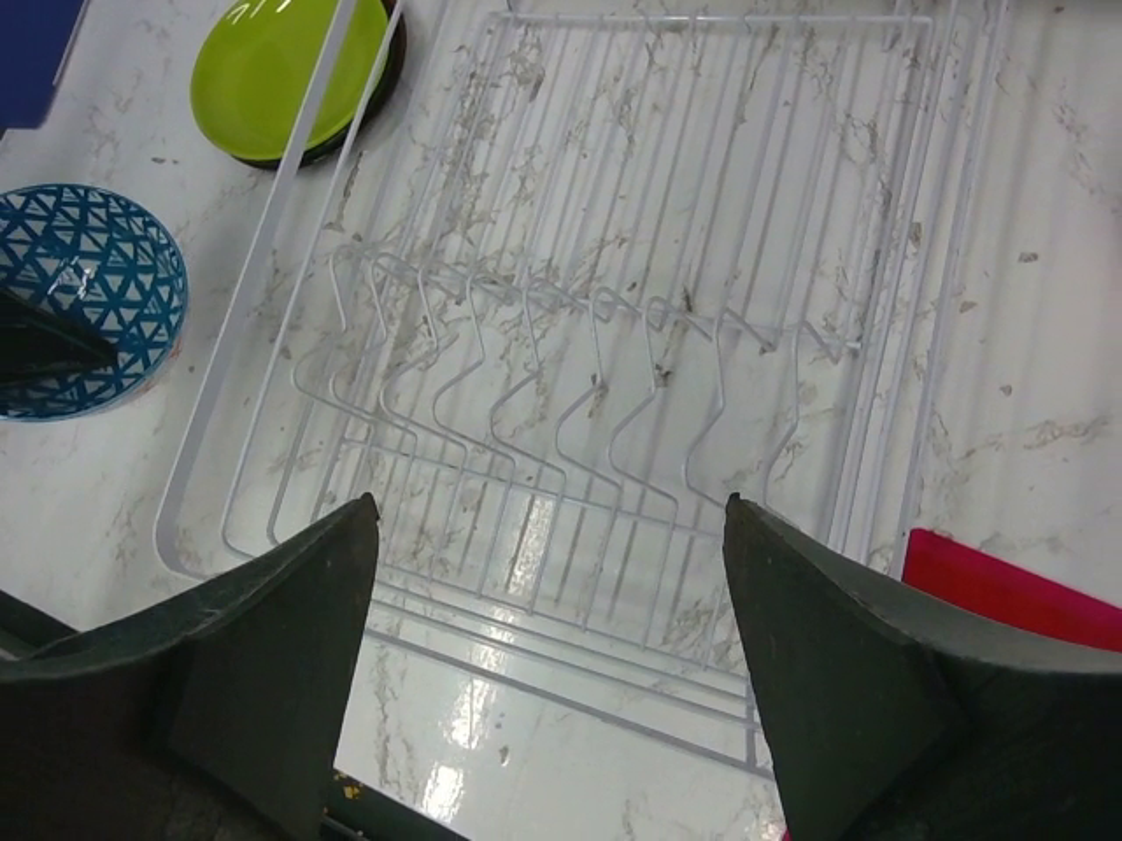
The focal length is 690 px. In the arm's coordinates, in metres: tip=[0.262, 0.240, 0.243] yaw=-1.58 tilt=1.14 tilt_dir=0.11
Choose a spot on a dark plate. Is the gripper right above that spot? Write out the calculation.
Dark plate: pixel (393, 67)
Spot straight below the gripper: (663, 567)
Gap right in the image ≈ -0.158 m
Gap up in the image ≈ 0.329 m
Image right, in the arm's axes = (cos(yaw), sin(yaw)) = (cos(-1.58), sin(-1.58)) = (-0.009, -1.000)
Image up, in the arm's axes = (-sin(yaw), cos(yaw)) = (1.000, -0.009)
Move = gap right × image right + gap up × image up = -0.158 × (-0.009, -1.000) + 0.329 × (1.000, -0.009) = (0.330, 0.155) m
Goal = tip + move = (0.262, 0.240) + (0.330, 0.155) = (0.592, 0.395) m
Distance to move = √(0.330² + 0.155²) = 0.365 m
Lined up (within 0.02 m)? 0.365 ≥ 0.02, so no
